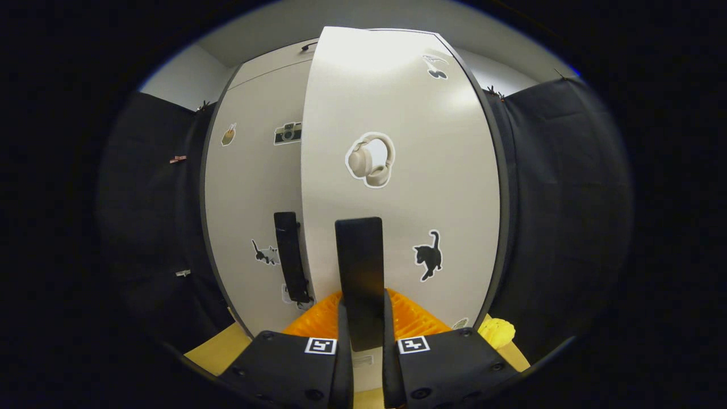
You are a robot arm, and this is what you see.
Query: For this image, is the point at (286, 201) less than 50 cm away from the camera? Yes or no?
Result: yes
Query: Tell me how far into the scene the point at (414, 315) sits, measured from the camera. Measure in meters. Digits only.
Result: 0.105
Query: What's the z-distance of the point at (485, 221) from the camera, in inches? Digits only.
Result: 7.6
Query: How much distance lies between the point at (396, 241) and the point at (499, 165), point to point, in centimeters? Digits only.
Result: 18.0
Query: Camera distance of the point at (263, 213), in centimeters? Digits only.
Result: 23.5
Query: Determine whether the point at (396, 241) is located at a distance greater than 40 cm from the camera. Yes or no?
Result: no
